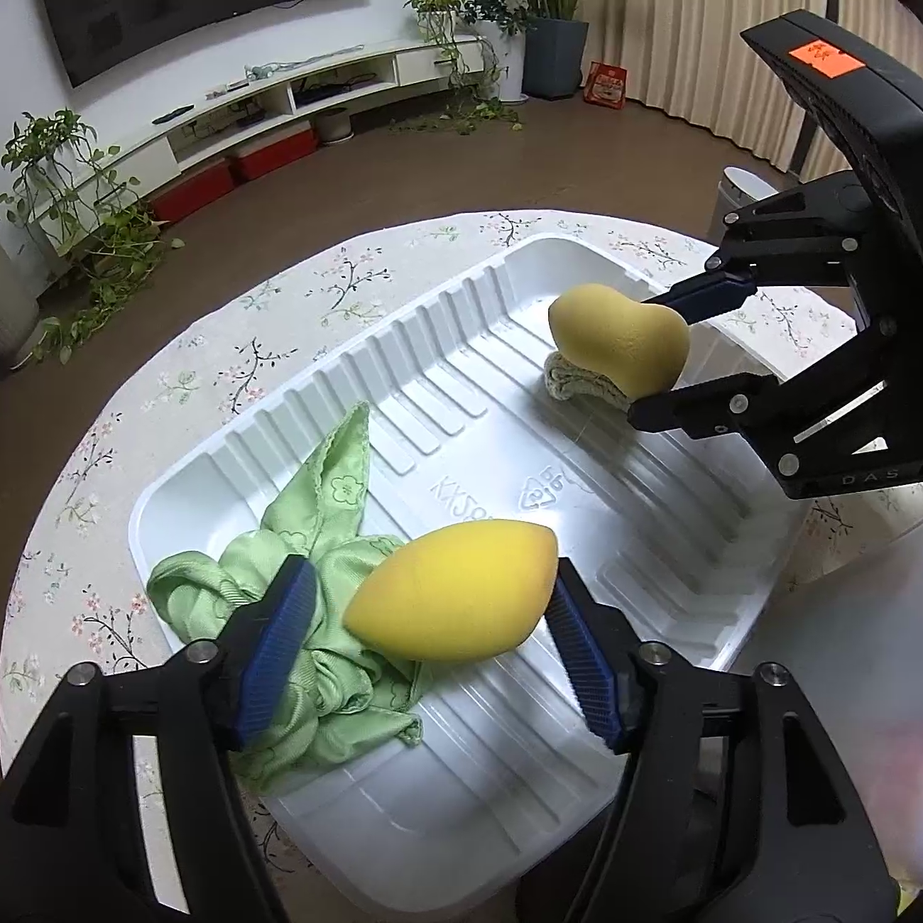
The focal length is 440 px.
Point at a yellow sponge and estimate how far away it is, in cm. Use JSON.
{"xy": [466, 591], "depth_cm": 10.0}
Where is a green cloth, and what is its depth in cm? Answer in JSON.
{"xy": [348, 696], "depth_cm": 11.1}
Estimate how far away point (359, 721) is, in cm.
11.6
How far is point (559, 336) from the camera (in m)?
0.17
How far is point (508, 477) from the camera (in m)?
0.18
